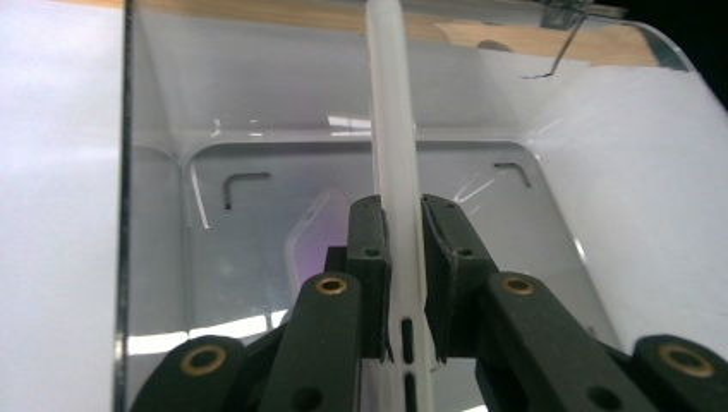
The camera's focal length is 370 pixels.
Identify whichever of pixel x=574, y=136 and the translucent phone case at x=395, y=129 lies farther from the camera. Answer: pixel x=574, y=136
Please compare pixel x=344, y=234 and pixel x=368, y=332 and say which is nearer to the camera. Answer: pixel x=368, y=332
What distance separates pixel x=562, y=198 from the camera, in cm? Answer: 25.2 centimeters
Now find how far the translucent phone case at x=395, y=129 is from pixel x=419, y=294. Give it in cm. Answer: 4.5 centimeters
Of pixel x=30, y=198 and pixel x=419, y=294, which one is farther from the camera? Answer: pixel x=30, y=198
Compute the depth of pixel x=667, y=218 in camera coordinates. Give it in cm. Answer: 27.9 centimeters
need distance pixel x=368, y=332 to pixel x=574, y=136
Give it in cm. Answer: 27.5 centimeters
